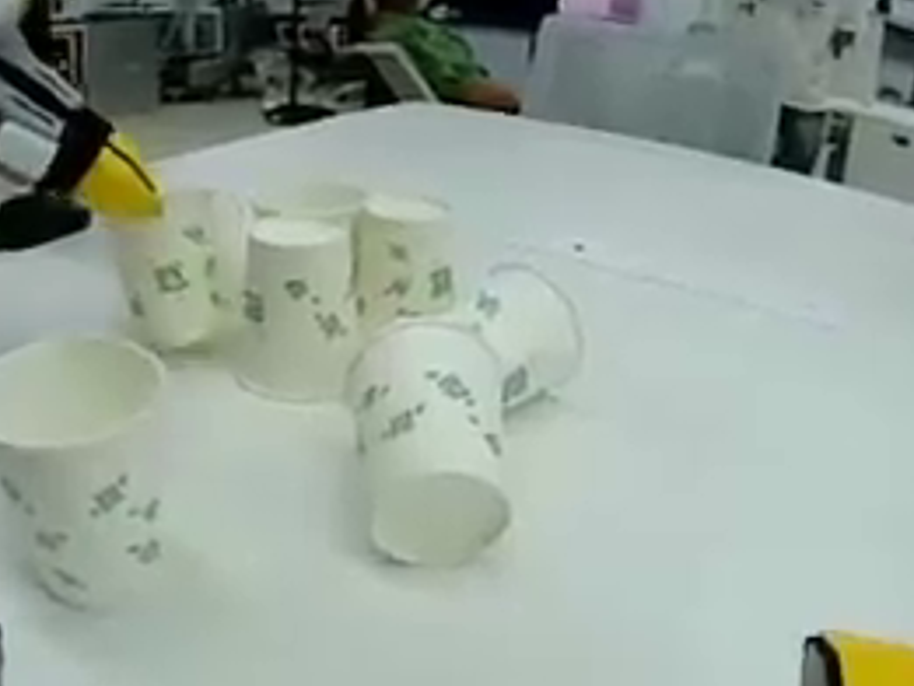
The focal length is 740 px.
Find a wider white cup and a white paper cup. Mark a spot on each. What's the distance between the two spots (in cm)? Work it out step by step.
Wider white cup: pixel (404, 232), depth ≈ 40.9 cm
White paper cup: pixel (302, 327), depth ≈ 37.6 cm
Offset across the image ≈ 7.3 cm
Depth offset = 40.9 - 37.6 = 3.3 cm
Straight-line distance = √(offset across the image² + depth offset²) = √(7.3² + 3.3²) = 8.0 cm
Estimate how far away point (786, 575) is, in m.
0.267
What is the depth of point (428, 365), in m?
0.296
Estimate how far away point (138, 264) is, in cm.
38.7
